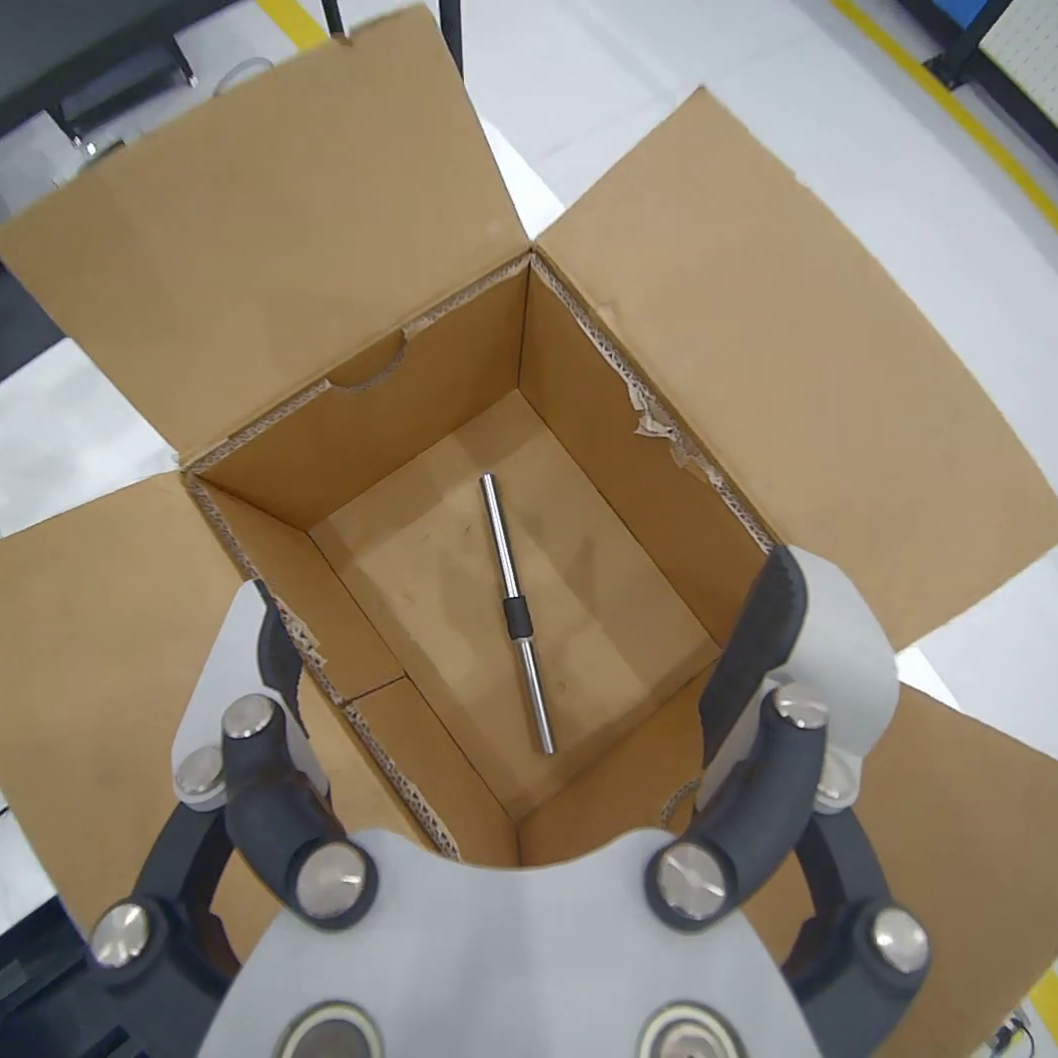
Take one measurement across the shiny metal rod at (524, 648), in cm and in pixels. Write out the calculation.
True span ~ 21.7 cm
Edges: (489, 473), (545, 752)
Span in the image = sqrt((545 - 489)**2 + (752 - 473)**2) = 285 px
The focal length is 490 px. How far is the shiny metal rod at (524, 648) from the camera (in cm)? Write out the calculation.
Distance = focal length * true span / span in the image = 490 * 21.7 / 285 = 37.3 cm
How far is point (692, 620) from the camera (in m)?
0.399
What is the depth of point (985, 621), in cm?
110.9
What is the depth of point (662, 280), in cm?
26.1
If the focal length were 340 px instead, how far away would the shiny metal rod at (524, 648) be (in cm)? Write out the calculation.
Distance = focal length * true span / span in the image = 340 * 21.7 / 285 = 25.9 cm
